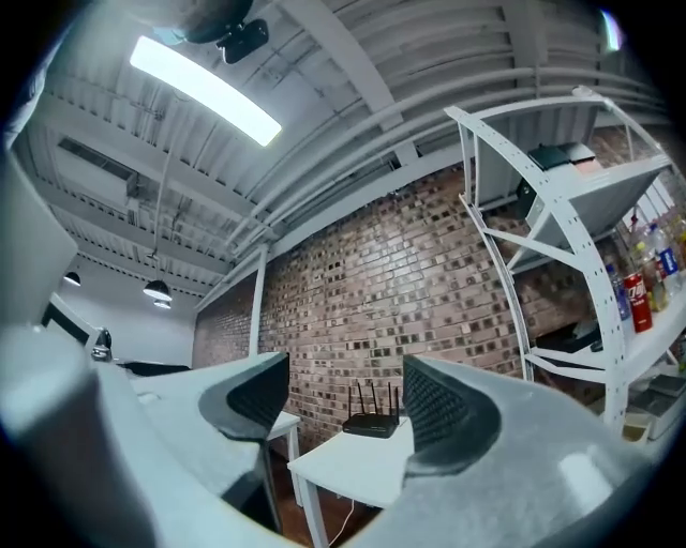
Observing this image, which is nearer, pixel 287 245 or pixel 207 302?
pixel 287 245

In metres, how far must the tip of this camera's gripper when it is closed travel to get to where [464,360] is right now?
0.89

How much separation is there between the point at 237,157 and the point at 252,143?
0.24 meters

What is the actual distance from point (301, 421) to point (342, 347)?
0.75 meters

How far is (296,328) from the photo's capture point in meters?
1.37

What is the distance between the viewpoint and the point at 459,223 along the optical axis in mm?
863

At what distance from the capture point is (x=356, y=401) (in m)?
0.86

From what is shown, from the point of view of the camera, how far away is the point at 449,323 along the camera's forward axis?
29.14 inches

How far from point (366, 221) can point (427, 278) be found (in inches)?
27.61

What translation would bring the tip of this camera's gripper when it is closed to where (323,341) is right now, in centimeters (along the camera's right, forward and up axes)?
(-15.2, 105.2, -46.4)

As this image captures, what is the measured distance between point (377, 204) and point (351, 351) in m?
1.16

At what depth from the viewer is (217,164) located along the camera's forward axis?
1277 mm

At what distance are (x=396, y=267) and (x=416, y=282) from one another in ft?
0.56

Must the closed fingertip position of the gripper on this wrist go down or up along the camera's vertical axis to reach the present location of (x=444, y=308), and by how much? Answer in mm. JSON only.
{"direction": "down", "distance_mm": 138}

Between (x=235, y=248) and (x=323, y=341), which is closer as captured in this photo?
(x=323, y=341)

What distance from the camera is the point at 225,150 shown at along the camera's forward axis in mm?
1175

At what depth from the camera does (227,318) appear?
2.47m

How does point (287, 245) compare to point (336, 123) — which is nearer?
point (336, 123)

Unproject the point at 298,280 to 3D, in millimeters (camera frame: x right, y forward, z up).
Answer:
(-450, 1558, -75)

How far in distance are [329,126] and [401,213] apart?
3.460 feet

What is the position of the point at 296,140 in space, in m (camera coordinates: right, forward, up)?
(-0.459, 1.261, 1.276)

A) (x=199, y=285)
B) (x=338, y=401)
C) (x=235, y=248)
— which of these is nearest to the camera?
(x=338, y=401)

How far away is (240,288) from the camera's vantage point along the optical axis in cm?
247.4

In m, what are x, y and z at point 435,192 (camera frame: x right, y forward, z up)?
(0.668, 1.017, 0.596)

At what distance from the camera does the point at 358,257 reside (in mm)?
1233

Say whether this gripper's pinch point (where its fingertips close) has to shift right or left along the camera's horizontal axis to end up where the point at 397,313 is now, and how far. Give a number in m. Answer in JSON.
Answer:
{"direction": "right", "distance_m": 0.323}

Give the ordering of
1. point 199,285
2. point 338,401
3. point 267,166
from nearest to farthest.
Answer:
point 338,401 → point 267,166 → point 199,285
